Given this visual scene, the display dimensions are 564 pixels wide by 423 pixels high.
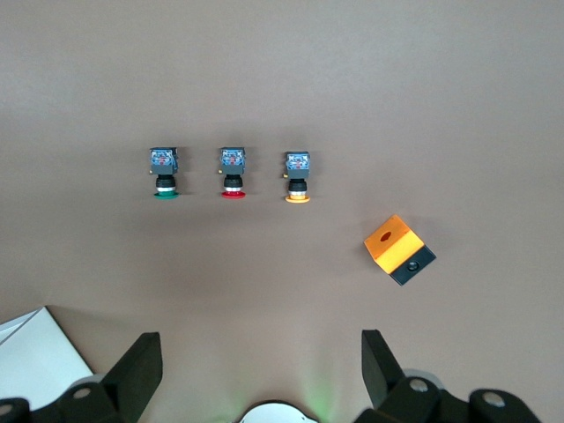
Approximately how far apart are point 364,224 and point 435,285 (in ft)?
0.601

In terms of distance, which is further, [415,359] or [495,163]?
[415,359]

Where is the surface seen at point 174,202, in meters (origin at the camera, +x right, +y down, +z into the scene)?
(-0.180, -0.018, 0.562)

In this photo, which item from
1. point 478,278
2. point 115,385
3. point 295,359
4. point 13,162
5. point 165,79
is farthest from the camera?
point 295,359

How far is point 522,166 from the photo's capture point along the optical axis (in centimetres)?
54.5

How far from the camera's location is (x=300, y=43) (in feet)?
1.592

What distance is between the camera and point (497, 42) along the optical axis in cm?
48.6

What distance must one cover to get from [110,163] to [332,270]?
1.346 feet

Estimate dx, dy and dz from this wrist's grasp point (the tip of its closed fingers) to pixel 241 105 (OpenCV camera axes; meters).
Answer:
(-0.054, -0.222, 0.349)

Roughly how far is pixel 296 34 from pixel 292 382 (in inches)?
24.84

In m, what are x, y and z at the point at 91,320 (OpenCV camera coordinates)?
(-0.360, 0.200, 0.631)

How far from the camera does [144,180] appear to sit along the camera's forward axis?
54.9 centimetres

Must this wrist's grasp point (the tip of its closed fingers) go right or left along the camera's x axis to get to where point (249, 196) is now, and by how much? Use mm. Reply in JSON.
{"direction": "left", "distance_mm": 45}

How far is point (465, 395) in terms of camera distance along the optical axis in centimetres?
70.3

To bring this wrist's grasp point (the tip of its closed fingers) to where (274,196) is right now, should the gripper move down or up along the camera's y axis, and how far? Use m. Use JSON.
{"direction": "up", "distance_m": 0.086}

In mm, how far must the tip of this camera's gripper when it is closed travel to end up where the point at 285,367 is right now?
567

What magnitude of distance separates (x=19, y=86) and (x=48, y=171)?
0.128 m

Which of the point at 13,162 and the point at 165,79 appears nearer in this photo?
the point at 165,79

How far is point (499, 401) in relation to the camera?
93 millimetres

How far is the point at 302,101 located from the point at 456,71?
0.231m

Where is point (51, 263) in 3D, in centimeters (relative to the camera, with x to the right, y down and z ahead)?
(-40.8, 8.8, 59.3)

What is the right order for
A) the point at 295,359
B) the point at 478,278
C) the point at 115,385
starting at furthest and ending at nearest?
the point at 295,359, the point at 478,278, the point at 115,385

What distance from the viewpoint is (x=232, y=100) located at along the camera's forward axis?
1.674 ft

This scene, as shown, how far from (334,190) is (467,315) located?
358mm

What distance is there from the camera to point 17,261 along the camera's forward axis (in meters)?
0.590

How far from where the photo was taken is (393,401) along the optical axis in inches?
3.90

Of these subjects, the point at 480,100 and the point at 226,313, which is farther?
the point at 226,313
